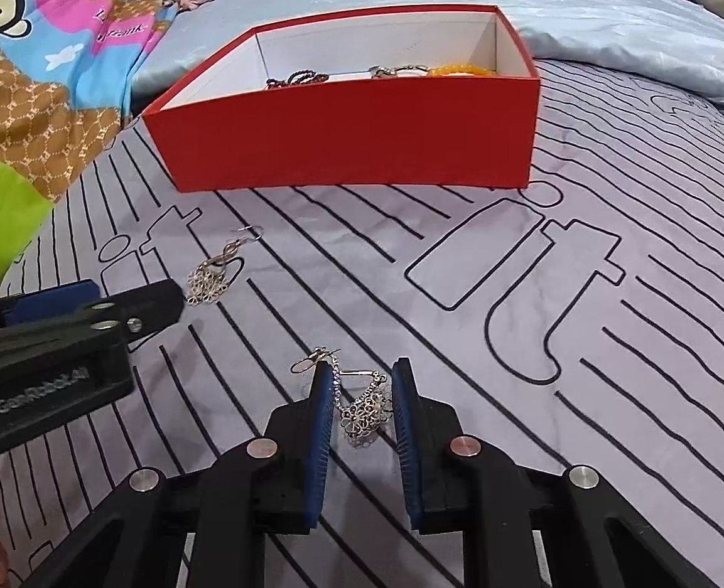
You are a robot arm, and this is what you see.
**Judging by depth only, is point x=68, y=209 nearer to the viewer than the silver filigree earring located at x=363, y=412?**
no

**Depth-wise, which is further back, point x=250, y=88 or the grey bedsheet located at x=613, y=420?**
point x=250, y=88

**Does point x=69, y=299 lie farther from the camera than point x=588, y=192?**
no

